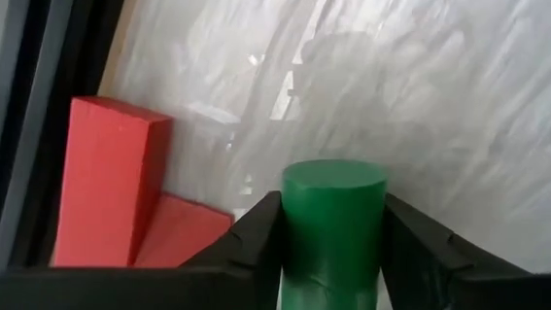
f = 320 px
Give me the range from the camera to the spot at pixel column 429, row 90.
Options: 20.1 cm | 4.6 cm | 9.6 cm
9.6 cm
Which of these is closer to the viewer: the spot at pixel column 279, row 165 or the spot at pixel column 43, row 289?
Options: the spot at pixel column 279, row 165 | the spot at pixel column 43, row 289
the spot at pixel column 43, row 289
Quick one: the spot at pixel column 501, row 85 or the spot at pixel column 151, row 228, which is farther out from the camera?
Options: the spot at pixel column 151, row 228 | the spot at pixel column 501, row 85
the spot at pixel column 151, row 228
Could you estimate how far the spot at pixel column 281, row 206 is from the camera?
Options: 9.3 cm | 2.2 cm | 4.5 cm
9.3 cm
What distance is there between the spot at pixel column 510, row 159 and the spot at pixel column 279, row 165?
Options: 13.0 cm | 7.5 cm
7.5 cm
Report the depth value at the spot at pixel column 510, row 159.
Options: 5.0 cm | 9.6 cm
9.6 cm
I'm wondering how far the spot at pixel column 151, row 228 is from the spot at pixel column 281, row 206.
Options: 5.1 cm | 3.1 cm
5.1 cm
